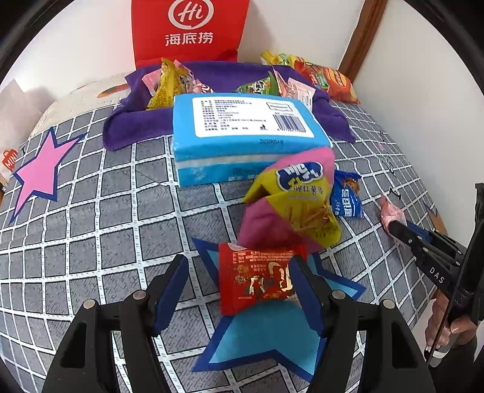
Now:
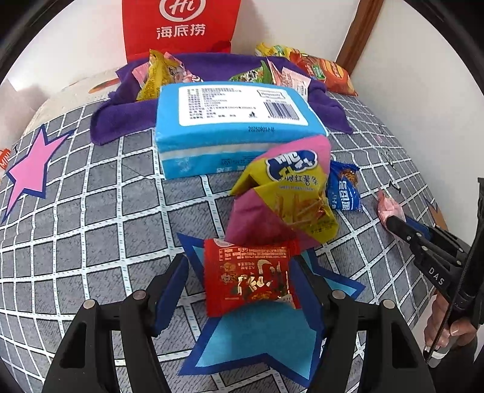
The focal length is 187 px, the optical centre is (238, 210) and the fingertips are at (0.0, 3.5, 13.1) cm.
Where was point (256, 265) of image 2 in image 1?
[267, 267]
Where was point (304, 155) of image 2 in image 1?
[310, 166]
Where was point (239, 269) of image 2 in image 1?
[252, 271]
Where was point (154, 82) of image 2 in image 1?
[166, 91]
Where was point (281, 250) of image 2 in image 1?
[289, 254]
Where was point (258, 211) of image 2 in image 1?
[269, 218]
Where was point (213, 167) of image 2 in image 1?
[225, 175]
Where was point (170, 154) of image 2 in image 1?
[186, 164]
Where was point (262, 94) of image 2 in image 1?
[271, 106]
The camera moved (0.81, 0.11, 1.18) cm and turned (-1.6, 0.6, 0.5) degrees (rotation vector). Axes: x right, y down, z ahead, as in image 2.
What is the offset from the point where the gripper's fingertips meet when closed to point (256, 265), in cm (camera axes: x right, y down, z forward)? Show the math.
In image 1: (267, 267)
Lens distortion: small
Corrected for the turn = (267, 267) rotated by (1.6, -0.6, -0.5) degrees = (265, 261)
Parallax in x = 265 - 256 = 9 px, too small to triangulate
Depth by eye ~ 12.0 cm
Right of the camera ~ 1.1 cm
Down from the camera ~ 3.7 cm
From the fingertips = (right, down, depth) - fingertips = (1.1, 3.7, 12.0) - (0.0, 3.5, 13.1) = (1.1, 0.2, -1.1) cm
Is that point where the fingertips would close? yes
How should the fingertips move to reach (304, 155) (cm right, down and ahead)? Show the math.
In image 1: (310, 166)
Lens distortion: small
Corrected for the turn = (310, 166) rotated by (1.6, -0.6, -0.5) degrees = (308, 160)
Parallax in y = 160 - 155 = 5 px, too small to triangulate
Depth by eye ~ 12.1 cm
Right of the camera ~ 4.6 cm
Down from the camera ~ -3.9 cm
From the fingertips = (right, down, depth) - fingertips = (4.6, -3.9, 12.1) - (0.0, 3.5, 13.1) = (4.6, -7.4, -1.0) cm
Is that point where the fingertips would close? no
